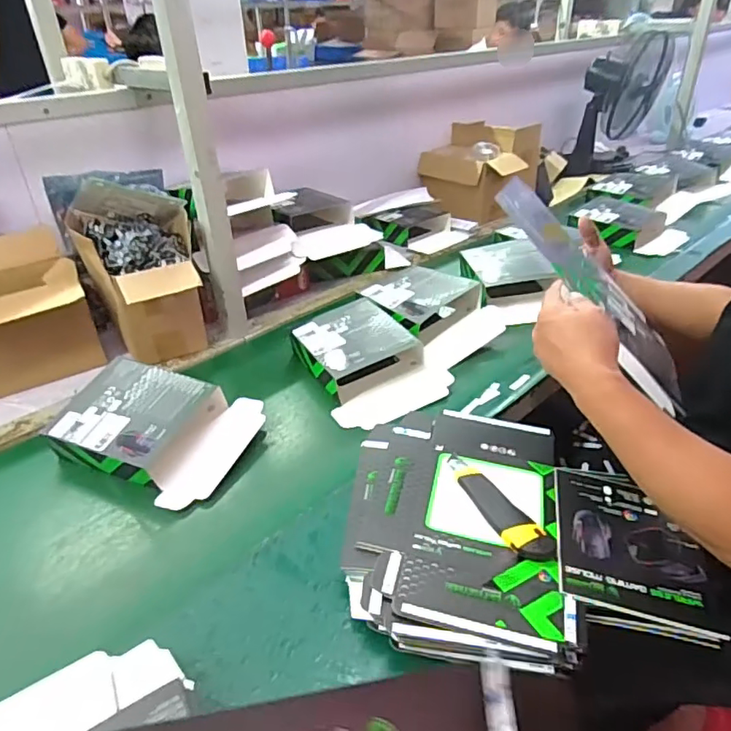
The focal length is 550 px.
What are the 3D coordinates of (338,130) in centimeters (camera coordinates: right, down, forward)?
(-9.0, -79.2, 185.5)

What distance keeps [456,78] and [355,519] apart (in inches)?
76.01

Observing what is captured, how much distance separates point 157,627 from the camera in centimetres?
55.5

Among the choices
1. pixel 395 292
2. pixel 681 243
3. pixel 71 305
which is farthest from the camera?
pixel 681 243

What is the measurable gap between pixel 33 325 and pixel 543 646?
869 mm

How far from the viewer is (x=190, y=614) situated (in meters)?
0.570

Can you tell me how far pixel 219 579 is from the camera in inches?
23.83

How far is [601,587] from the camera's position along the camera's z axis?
555 mm

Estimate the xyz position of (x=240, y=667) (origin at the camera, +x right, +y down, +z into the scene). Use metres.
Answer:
(-0.119, 0.286, 0.523)

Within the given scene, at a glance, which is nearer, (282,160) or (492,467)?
(492,467)

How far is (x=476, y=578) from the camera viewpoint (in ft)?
1.815

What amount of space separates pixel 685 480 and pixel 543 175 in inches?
55.19

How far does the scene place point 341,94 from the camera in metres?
1.819

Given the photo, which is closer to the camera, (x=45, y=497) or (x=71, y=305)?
(x=45, y=497)

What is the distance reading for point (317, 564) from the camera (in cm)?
61.0

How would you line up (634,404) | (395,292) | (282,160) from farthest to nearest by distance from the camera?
(282,160) > (395,292) > (634,404)

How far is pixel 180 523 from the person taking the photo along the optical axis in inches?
26.80

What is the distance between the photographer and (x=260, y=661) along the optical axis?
525mm

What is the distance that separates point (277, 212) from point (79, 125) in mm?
381

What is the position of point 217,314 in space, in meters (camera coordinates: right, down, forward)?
(-0.281, -0.096, 1.046)

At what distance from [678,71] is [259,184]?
2.011 m

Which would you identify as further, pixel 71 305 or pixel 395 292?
pixel 395 292

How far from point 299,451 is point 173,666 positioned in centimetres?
33.5
